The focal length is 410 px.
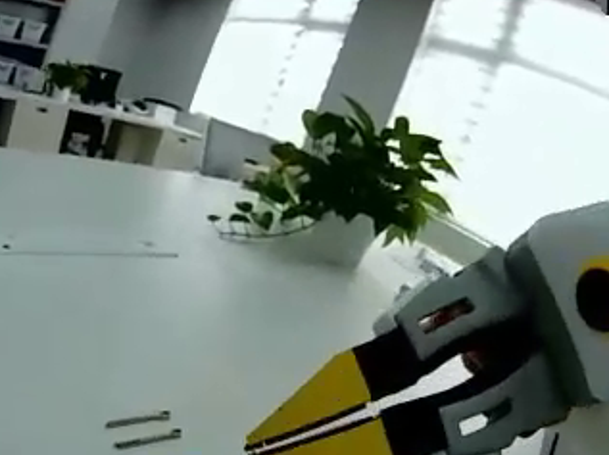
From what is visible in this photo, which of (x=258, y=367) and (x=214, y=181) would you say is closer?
(x=258, y=367)

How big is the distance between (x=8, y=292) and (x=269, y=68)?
11.591 ft

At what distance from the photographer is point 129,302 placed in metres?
0.399

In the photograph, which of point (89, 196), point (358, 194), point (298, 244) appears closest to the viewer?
point (89, 196)

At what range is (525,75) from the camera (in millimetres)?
2181

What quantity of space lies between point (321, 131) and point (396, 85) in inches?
80.81

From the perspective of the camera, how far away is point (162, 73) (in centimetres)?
448.4

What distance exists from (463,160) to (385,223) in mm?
1851

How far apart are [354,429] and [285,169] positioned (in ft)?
2.474

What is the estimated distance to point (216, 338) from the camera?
1.329 ft

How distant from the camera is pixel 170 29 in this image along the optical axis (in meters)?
4.525

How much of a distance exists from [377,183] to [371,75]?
7.305 ft

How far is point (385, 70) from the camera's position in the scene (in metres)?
2.742

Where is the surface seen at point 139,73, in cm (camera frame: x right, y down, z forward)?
(-208.4, -210.8, 480.2)

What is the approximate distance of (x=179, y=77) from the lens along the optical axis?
4266mm

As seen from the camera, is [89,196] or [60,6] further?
[60,6]

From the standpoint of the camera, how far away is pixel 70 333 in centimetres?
30.5

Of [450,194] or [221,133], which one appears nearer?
[221,133]

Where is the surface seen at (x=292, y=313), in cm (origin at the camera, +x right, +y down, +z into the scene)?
(-1.5, 11.8, 55.0)

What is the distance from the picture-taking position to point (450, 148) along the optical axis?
2464 mm

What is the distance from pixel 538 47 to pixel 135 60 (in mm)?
4670

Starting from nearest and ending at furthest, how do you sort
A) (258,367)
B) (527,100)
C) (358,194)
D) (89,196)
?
(258,367) < (89,196) < (358,194) < (527,100)

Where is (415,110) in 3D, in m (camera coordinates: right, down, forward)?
(0.766, -0.803, 2.620)
